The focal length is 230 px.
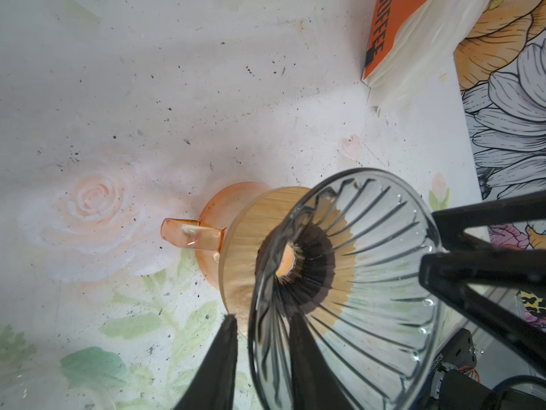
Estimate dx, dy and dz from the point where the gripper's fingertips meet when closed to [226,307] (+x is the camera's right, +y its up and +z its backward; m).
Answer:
(-0.024, -0.008, -0.041)

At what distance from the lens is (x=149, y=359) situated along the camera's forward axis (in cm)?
20.4

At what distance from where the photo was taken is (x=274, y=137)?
255 mm

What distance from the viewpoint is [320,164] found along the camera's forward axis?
0.931 feet

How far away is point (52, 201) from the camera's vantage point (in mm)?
171

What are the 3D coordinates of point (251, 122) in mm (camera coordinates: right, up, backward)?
(-24, 82, -242)

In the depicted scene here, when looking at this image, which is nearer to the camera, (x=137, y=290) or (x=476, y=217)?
(x=476, y=217)

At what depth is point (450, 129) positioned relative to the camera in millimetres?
405

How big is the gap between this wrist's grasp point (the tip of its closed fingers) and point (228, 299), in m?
0.04

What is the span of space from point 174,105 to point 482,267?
23.3 centimetres

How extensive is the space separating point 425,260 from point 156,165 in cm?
20.5

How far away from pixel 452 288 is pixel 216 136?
0.21 metres

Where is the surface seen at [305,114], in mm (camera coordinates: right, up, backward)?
(38, 101, -272)

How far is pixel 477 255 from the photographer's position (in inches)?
3.51

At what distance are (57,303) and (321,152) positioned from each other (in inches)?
11.15

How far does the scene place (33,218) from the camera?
0.17m

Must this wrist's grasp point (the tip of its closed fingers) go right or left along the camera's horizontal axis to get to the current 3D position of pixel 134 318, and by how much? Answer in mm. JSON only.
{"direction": "left", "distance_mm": 115}

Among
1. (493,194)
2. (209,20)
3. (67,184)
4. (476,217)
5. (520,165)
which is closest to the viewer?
(476,217)

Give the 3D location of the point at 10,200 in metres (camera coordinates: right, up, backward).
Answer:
(-0.191, 0.003, -0.161)

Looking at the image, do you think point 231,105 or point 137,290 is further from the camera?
point 231,105

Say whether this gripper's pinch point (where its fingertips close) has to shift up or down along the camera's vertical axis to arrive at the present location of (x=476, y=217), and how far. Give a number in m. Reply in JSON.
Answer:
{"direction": "up", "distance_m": 0.043}

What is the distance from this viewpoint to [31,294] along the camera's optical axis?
168 mm

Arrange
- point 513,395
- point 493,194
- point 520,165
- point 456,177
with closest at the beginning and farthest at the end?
point 513,395, point 456,177, point 520,165, point 493,194

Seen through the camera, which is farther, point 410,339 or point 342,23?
point 342,23

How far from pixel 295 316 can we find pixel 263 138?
192 millimetres

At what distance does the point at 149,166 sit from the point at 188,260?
8.8cm

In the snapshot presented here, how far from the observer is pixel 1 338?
161 millimetres
